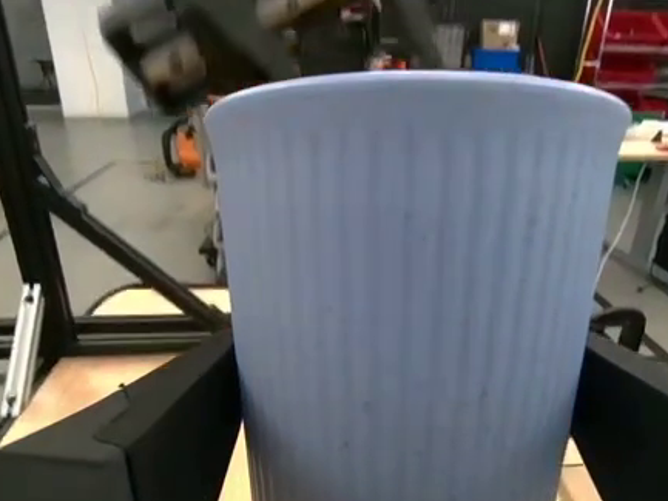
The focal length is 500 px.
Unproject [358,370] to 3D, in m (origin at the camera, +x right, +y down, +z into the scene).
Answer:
(0.004, 0.017, 0.071)

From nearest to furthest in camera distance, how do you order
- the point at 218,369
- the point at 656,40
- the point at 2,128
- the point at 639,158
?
1. the point at 218,369
2. the point at 2,128
3. the point at 639,158
4. the point at 656,40

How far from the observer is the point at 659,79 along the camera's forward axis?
420.9 centimetres

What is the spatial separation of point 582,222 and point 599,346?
3.0 cm

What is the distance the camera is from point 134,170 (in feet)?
15.63

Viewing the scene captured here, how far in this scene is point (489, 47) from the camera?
444.1 centimetres

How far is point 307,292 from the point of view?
0.07 m

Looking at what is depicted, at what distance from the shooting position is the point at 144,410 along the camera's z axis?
68 millimetres

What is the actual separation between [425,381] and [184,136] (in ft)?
15.63

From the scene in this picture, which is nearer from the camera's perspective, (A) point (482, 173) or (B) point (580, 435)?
(A) point (482, 173)

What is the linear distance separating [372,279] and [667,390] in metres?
0.05

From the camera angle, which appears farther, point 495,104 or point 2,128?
point 2,128

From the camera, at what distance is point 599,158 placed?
7.1 cm

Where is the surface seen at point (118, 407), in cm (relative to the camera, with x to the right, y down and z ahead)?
(-2.9, 2.2, 6.8)

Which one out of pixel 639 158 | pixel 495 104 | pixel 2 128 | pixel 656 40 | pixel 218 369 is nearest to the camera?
pixel 495 104

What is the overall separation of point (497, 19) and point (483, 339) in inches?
199.57

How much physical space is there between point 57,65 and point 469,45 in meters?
4.17

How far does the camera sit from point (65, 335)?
65.0cm

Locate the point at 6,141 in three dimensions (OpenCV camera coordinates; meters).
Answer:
(-0.351, -0.117, 0.545)

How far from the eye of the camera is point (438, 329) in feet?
0.22

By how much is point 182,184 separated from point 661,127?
3.51m

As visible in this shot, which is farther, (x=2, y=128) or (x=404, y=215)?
(x=2, y=128)

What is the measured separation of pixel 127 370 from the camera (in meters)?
0.63
